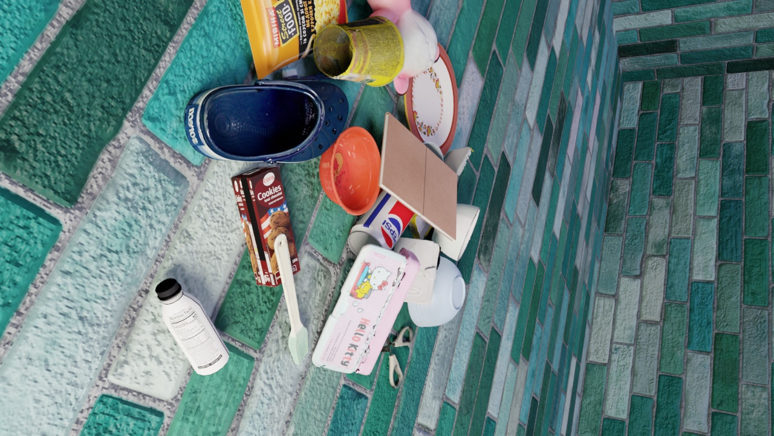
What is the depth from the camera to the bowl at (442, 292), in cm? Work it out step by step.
Opposite edges: (456, 266), (415, 325)
Real size parallel to the image plane: about 14.1 cm
Size in the image = sqrt((456 - 415)^2 + (325 - 266)^2) = 72 px
Focal length: about 550 px
Depth = focal length * real size / size in the image = 550 * 14.1 / 72 = 107.7 cm
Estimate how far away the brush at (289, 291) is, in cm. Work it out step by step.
Opposite edges: (282, 233), (301, 363)
Real size parallel to the image plane: about 16.9 cm
Size in the image = sqrt((301 - 282)^2 + (363 - 233)^2) = 131 px
Depth = focal length * real size / size in the image = 550 * 16.9 / 131 = 71.0 cm
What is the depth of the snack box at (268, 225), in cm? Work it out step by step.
Opposite edges: (253, 168), (280, 283)
Real size parallel to the image plane: about 14.7 cm
Size in the image = sqrt((280 - 253)^2 + (283 - 168)^2) = 118 px
Depth = focal length * real size / size in the image = 550 * 14.7 / 118 = 68.5 cm
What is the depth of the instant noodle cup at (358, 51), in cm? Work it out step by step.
Opposite edges: (313, 52), (404, 52)
Real size parallel to the image plane: about 12.7 cm
Size in the image = 404 - 313 = 91 px
Depth = focal length * real size / size in the image = 550 * 12.7 / 91 = 76.8 cm
